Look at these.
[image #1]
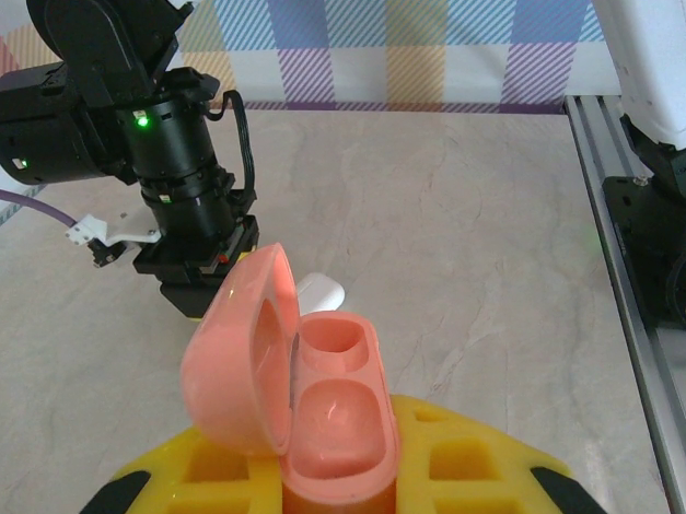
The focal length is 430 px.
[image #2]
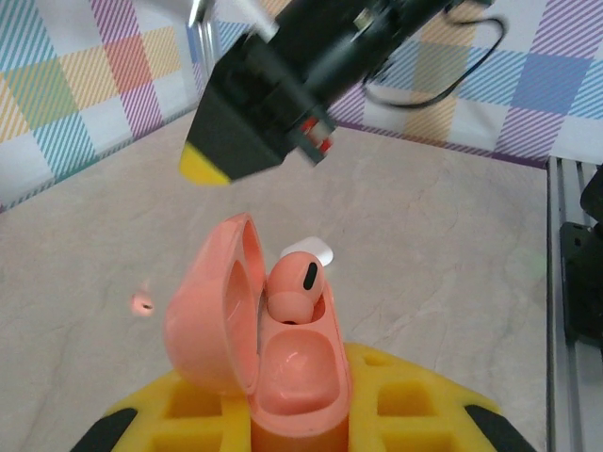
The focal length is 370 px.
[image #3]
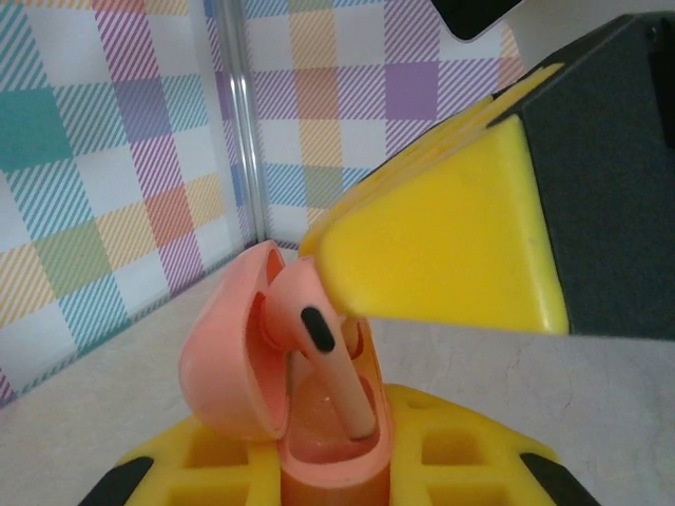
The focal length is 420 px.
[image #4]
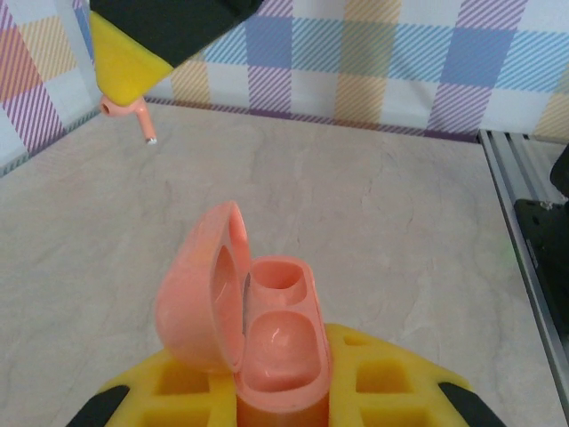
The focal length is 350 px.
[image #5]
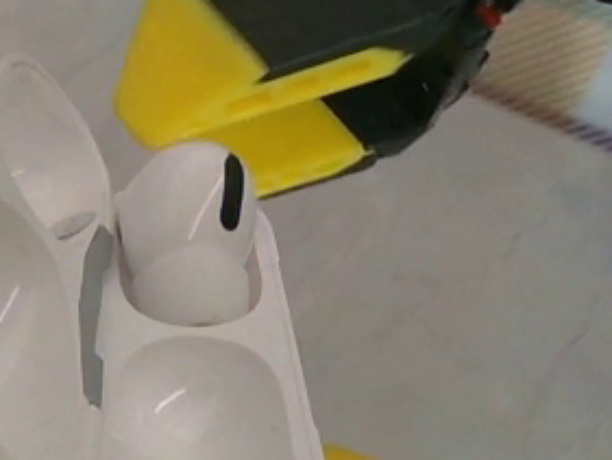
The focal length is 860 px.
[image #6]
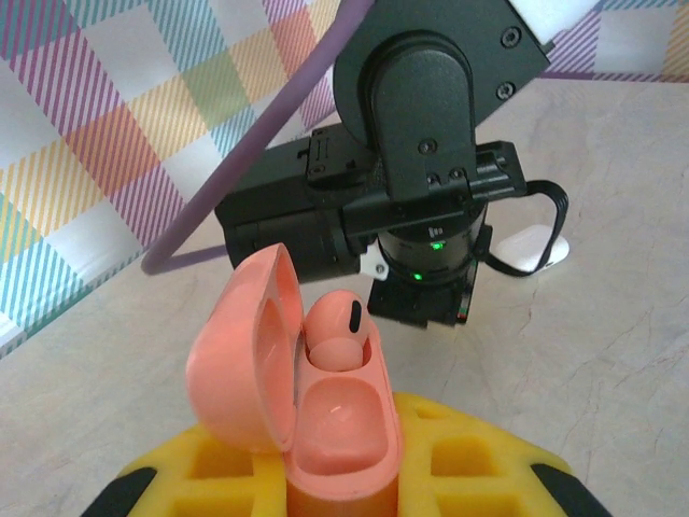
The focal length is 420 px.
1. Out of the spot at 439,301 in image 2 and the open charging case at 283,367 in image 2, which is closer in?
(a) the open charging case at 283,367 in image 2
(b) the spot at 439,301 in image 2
(a) the open charging case at 283,367 in image 2
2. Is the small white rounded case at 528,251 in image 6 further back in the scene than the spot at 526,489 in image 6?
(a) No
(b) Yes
(b) Yes
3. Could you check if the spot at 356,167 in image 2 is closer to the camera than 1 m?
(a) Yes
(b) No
(a) Yes
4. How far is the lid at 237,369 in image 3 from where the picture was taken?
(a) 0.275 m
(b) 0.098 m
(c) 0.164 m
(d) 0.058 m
(d) 0.058 m
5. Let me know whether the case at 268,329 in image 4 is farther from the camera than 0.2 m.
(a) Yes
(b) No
(b) No
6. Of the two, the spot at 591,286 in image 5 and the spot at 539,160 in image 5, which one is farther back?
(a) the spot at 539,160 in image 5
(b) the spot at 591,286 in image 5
(a) the spot at 539,160 in image 5
